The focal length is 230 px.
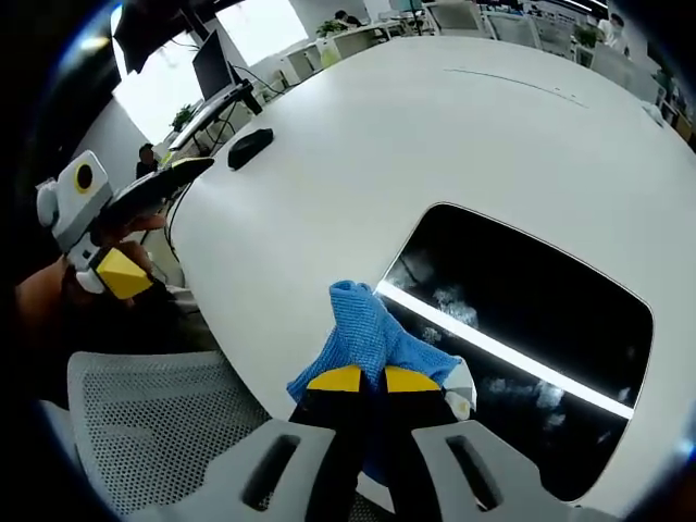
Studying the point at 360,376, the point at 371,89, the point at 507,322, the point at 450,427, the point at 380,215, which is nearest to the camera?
the point at 450,427

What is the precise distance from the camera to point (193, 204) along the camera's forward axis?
37.5 cm

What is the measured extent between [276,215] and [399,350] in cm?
19.6

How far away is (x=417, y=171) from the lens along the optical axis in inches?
7.80

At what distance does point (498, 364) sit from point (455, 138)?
218 millimetres

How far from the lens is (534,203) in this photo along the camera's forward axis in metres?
0.143

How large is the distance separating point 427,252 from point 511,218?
7.5 cm

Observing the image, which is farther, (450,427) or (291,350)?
(291,350)

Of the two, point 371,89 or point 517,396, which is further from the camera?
point 371,89

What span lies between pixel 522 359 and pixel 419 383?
0.074 m

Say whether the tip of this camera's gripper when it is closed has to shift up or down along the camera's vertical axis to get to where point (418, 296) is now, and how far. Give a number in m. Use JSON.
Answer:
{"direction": "up", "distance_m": 0.034}

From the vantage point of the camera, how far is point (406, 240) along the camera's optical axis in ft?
0.543

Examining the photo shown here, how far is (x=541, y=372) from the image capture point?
9.3 cm

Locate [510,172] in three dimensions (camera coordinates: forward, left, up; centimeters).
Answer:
(16.4, -13.9, 8.3)

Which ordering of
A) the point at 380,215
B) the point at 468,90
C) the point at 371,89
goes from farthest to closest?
the point at 371,89 → the point at 468,90 → the point at 380,215

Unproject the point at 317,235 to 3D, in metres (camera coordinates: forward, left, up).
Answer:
(0.201, 0.037, 0.025)

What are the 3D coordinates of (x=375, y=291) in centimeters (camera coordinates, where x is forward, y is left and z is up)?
(15.6, -1.2, -2.0)

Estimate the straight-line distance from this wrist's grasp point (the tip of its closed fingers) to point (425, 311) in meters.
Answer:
0.041

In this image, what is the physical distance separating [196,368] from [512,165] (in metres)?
0.346

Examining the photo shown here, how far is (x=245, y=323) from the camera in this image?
18.5 cm

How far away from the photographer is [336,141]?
0.887ft

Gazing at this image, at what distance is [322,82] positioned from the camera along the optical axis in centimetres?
48.6

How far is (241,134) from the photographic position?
48.6 centimetres

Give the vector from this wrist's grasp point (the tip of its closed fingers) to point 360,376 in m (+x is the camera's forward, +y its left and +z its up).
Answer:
(-0.038, 0.011, 0.007)

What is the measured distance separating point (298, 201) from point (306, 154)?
0.305ft

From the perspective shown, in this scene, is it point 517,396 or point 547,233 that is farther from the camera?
point 547,233

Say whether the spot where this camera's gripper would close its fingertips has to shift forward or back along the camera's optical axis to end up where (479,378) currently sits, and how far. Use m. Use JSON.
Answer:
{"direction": "back", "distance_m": 0.021}
